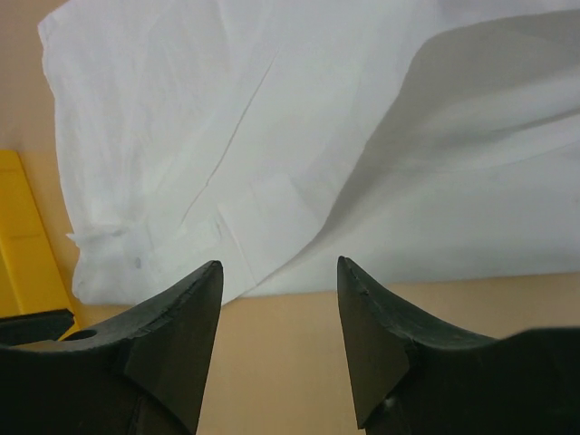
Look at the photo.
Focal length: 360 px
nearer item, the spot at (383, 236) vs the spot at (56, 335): The spot at (383, 236).
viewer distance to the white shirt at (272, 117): 10.0 in.
